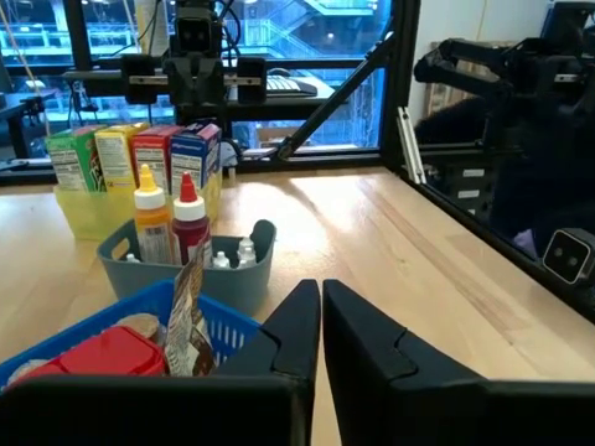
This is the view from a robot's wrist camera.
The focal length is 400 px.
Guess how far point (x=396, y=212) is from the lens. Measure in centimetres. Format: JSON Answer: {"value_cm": 59.4}
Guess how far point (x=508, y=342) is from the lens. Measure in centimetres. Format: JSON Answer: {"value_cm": 34.2}
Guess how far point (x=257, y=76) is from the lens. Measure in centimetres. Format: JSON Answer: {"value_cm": 54.7}
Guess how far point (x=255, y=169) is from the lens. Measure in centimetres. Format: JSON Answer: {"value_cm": 75.7}
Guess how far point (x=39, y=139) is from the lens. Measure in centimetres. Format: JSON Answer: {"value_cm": 228.2}
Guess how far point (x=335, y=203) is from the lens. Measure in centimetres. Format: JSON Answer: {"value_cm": 62.1}
